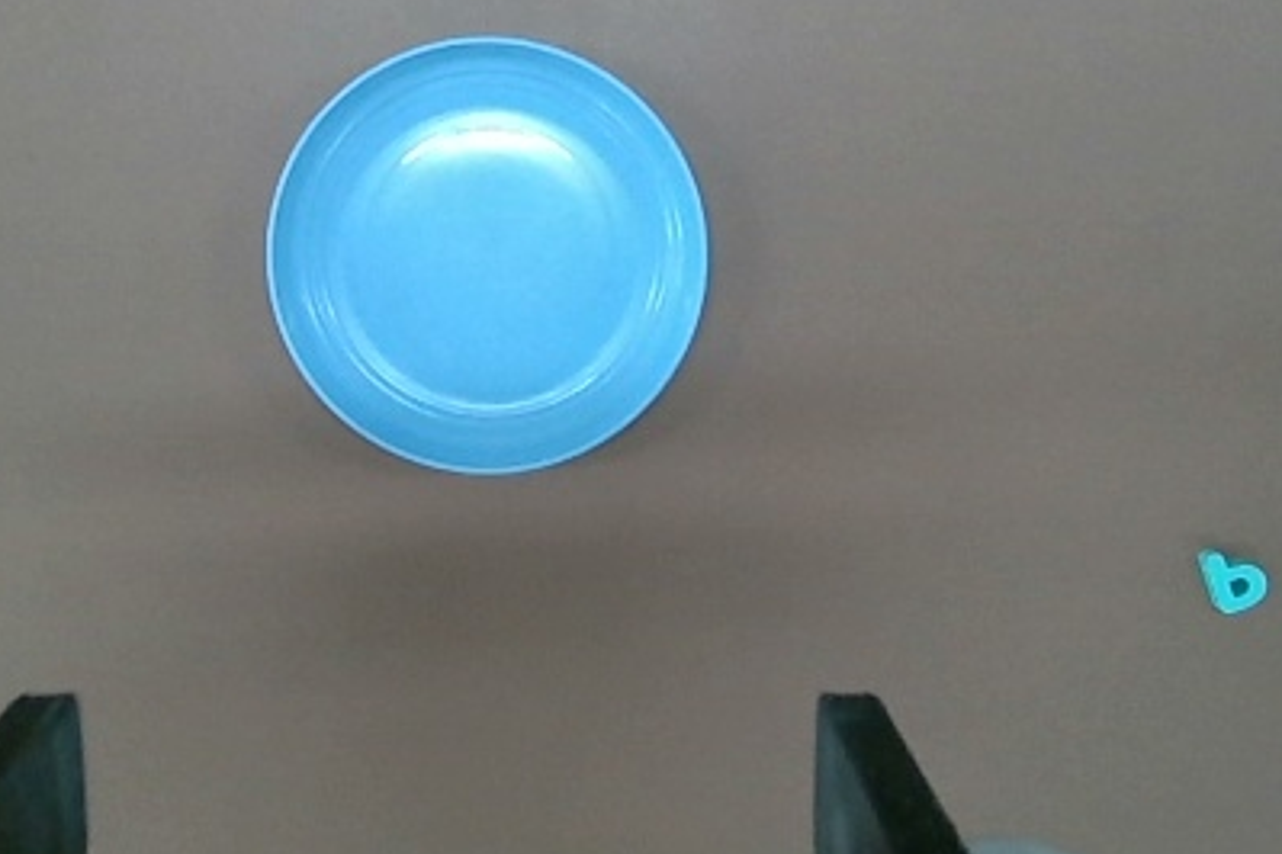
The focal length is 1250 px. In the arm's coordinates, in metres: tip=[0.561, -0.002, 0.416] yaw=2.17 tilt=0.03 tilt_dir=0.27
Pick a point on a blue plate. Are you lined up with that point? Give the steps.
Blue plate: at (489, 223)
Going straight down, the gripper lands at: (519, 279)
Gap right in the image ≈ -0.014 m
Gap up in the image ≈ 0.026 m
Image right, in the arm's axes = (cos(yaw), sin(yaw)) = (cos(2.17), sin(2.17)) = (-0.564, 0.826)
Image up, in the arm's axes = (-sin(yaw), cos(yaw)) = (-0.826, -0.564)
Move = gap right · image right + gap up · image up = -0.014 · (-0.564, 0.826) + 0.026 · (-0.826, -0.564) = (-0.014, -0.026) m
Target = tip + move = (0.561, -0.002) + (-0.014, -0.026) = (0.547, -0.028) m
Distance to move = √((-0.014)² + (-0.026)²) = 0.030 m
Lined up (within 0.02 m)? 0.030 ≥ 0.02, so no
